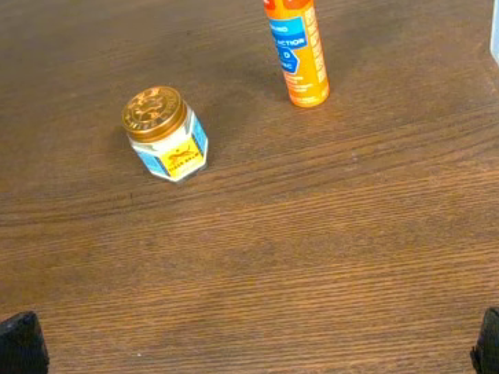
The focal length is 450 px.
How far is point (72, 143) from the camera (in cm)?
35.0
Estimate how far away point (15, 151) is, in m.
0.363
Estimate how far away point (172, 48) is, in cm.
39.7
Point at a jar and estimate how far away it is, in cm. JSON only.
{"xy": [161, 123], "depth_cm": 26.1}
